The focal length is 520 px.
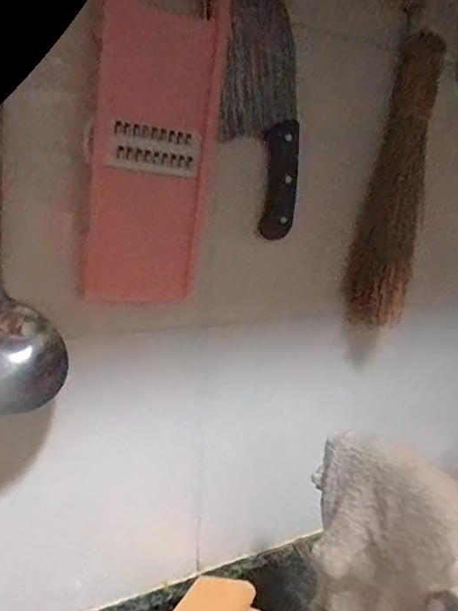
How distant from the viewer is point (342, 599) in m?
0.445

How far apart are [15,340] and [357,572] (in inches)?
12.79

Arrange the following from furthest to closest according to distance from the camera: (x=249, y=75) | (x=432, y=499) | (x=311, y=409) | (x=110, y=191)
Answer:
(x=311, y=409) → (x=249, y=75) → (x=110, y=191) → (x=432, y=499)

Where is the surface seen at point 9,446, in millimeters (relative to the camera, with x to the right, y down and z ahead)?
(-186, 119, 444)

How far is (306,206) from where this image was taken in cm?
59.5

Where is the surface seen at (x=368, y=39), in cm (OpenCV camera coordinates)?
(11.0, -21.0, 40.8)

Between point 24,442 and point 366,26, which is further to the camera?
point 24,442

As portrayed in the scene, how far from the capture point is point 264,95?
0.467 m

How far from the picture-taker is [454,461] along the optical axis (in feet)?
3.497

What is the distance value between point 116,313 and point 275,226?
0.572 feet

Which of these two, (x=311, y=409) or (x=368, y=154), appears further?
(x=311, y=409)

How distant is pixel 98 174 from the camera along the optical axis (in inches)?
15.99

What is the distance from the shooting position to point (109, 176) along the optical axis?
40.9cm

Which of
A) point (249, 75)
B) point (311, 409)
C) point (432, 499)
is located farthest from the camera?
point (311, 409)

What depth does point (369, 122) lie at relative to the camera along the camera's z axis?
46.2cm

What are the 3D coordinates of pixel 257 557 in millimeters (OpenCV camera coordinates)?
(32, 284, 603)

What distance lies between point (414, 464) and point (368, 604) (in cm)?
14.0

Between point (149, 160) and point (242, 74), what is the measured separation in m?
0.123

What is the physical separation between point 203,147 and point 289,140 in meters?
0.088

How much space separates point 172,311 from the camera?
0.484m

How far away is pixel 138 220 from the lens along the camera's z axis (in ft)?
1.415

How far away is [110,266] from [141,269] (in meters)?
0.027

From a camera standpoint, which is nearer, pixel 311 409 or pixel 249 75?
pixel 249 75
